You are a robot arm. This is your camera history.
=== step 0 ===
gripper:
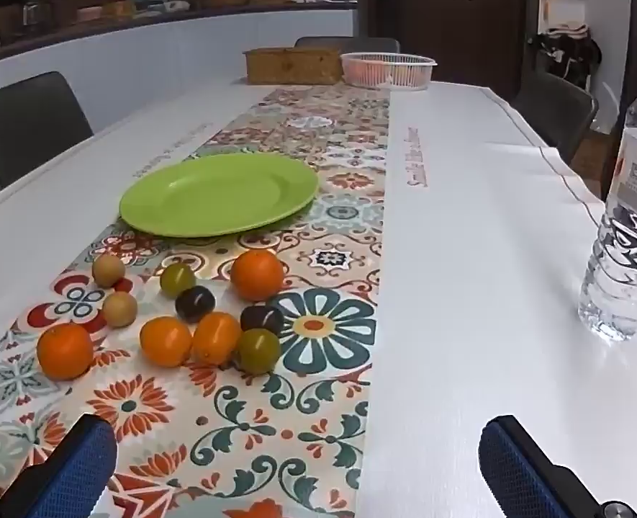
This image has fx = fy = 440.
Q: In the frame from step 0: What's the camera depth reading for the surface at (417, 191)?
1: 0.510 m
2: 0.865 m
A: 1
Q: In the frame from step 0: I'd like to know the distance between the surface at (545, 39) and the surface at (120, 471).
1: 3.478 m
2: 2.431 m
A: 2
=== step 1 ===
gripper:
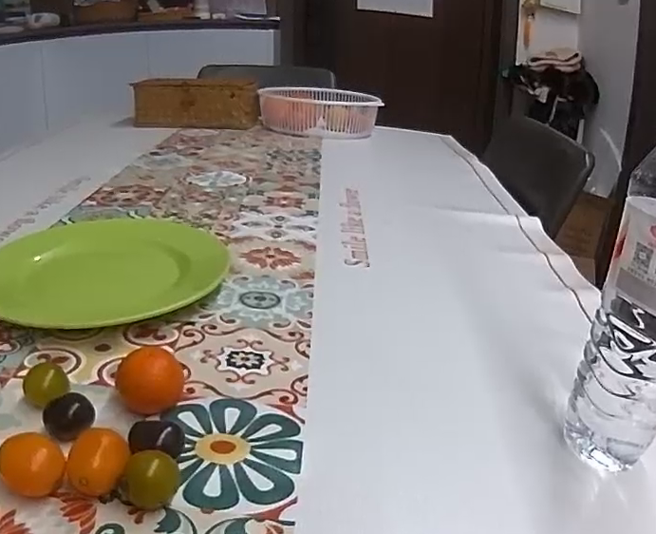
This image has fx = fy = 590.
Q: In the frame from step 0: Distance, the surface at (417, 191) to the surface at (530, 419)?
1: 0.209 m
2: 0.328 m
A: 2
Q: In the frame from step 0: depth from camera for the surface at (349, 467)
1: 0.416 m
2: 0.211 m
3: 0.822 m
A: 2
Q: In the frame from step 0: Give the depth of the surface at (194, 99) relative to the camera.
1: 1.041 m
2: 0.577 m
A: 1
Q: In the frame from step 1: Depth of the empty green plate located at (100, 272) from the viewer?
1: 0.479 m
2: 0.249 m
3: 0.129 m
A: 1
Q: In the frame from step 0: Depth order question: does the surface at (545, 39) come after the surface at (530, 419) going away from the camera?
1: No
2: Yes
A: 2
